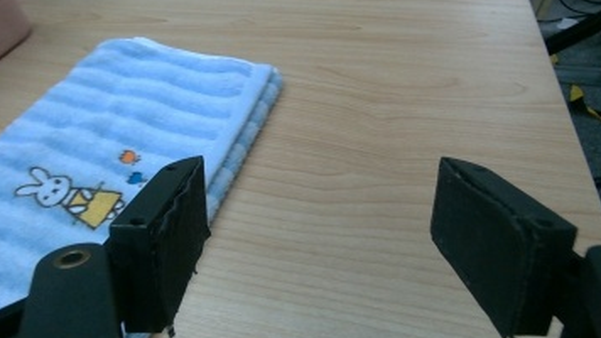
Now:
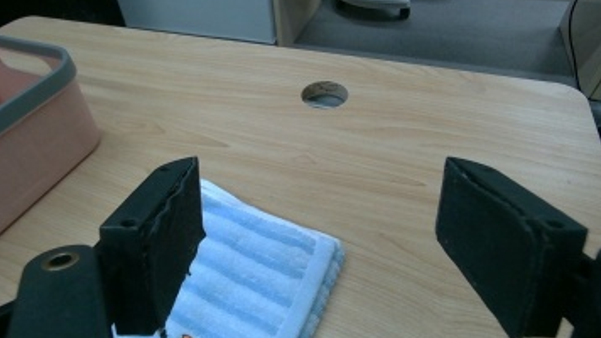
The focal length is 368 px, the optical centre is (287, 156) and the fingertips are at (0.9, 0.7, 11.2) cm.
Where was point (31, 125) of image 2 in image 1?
out of view
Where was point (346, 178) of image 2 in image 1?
[285, 31]
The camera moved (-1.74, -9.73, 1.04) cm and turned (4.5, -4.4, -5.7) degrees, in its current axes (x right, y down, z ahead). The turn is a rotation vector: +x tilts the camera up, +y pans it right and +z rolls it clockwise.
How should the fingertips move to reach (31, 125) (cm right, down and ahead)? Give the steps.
In image 1: out of view, so can't triangulate
Depth by eye ≈ 28.0 cm
Right of the camera ≈ -19.7 cm
Down from the camera ≈ -2.4 cm
Offset = (right, down, depth) - fingertips = (-19.7, -2.4, 28.0) - (0.9, 0.7, 11.2) = (-20.6, -3.1, 16.8) cm
Between the fingers? no
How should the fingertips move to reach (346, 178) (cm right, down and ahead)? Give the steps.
In image 1: (285, 31)
Lens distortion: small
With the camera's turn undone = (285, 31) rotated by (-4.5, 4.4, 5.7) degrees = (324, 64)
Parallax in y = 64 - 178 = -114 px
Pixels from centre = 64 - 156 = -92 px
Depth = (focal length × move down - pixels from centre × move ahead) / parallax = (368 × (-9.73) - (-92) × 1.04) / (-114) = (-3580.64 - (-95.68)) / (-114) = -3484.96 / (-114) = 30.6 cm
Right of the camera = (x - centre x) × depth / focal length = (346 - 287) × 30.6 / 368 = 4.9 cm
Down from the camera = (y - centre y) × depth / focal length = (178 - 156) × 30.6 / 368 = 1.8 cm
Offset = (right, down, depth) - fingertips = (4.9, 1.8, 30.6) - (0.9, 0.7, 11.2) = (4.0, 1.1, 19.4) cm
Between the fingers? no
